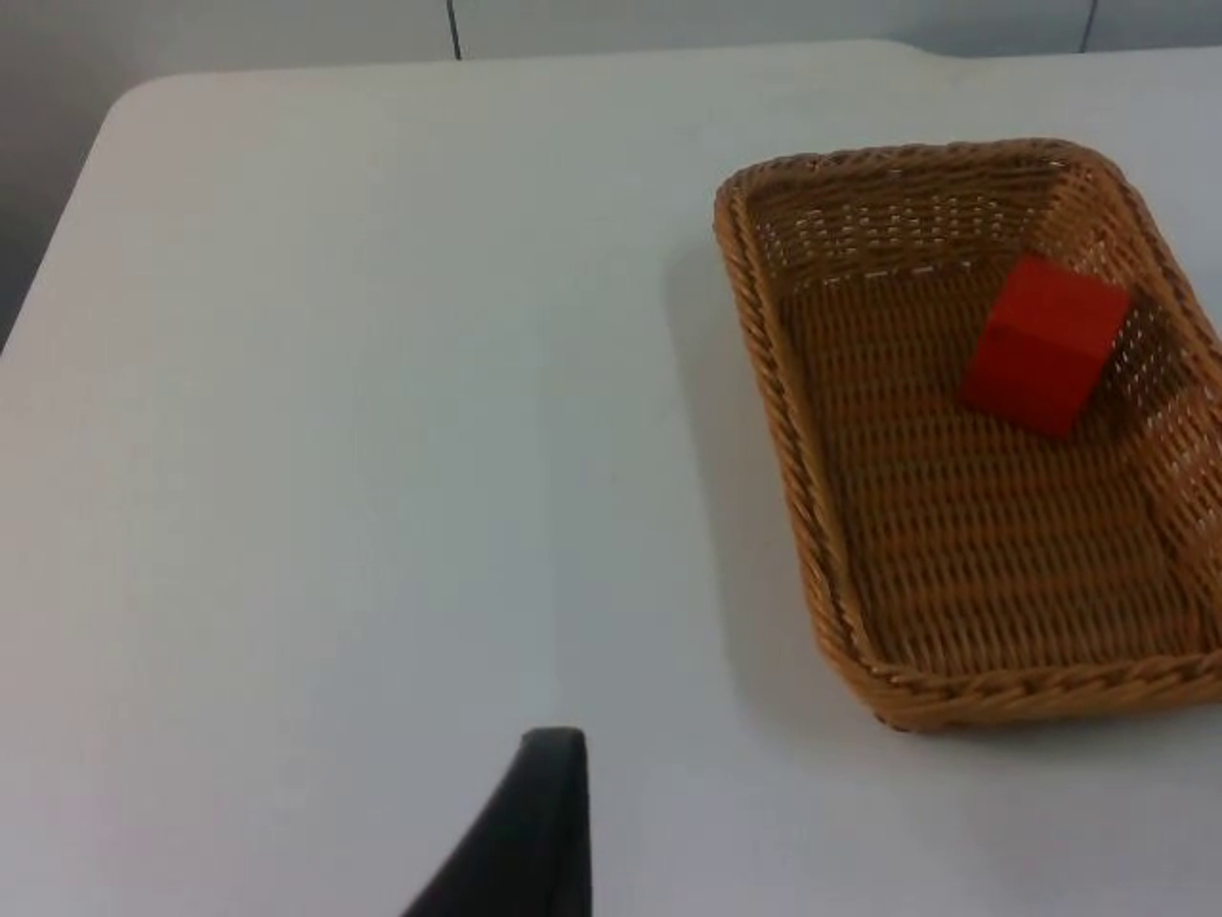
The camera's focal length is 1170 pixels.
Prompt: Which half, bottom or top, does the red block located at x=1054, y=323 occupy after the frame is given a three-quarter turn clockwise?
Response: top

Prompt: If the red block located at x=1054, y=323 swapped spots with whatever lies at the centre of the frame, would the red block located at x=1054, y=323 head left or right?
Response: left

Prompt: Would cropping away the left half of this picture keep the basket located at x=999, y=574 in view?
Response: yes

